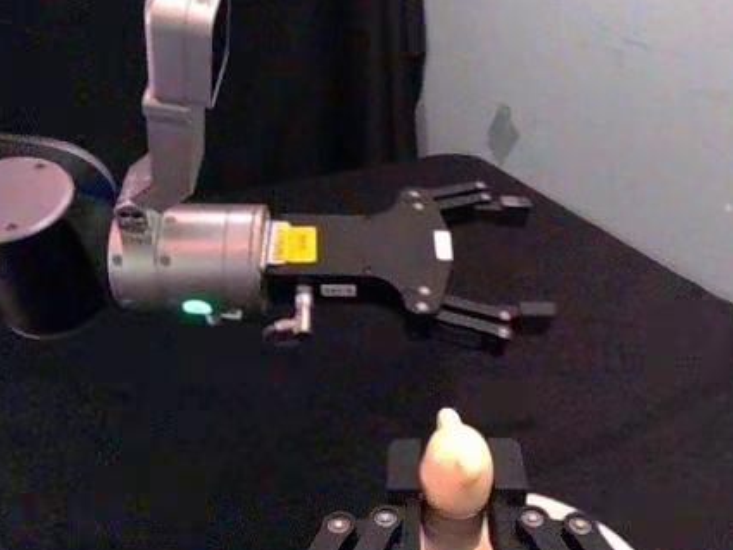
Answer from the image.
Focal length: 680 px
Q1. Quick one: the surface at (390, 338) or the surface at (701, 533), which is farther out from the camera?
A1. surface at (390, 338)

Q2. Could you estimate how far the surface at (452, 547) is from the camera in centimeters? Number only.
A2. 15.1

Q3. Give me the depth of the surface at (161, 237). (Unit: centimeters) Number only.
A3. 34.1

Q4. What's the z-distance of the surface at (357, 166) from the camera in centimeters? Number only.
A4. 101.7

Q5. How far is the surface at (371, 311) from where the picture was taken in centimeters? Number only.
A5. 55.9

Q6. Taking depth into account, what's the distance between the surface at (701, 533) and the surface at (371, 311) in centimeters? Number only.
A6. 29.3

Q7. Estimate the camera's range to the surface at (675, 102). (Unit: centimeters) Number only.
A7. 54.0

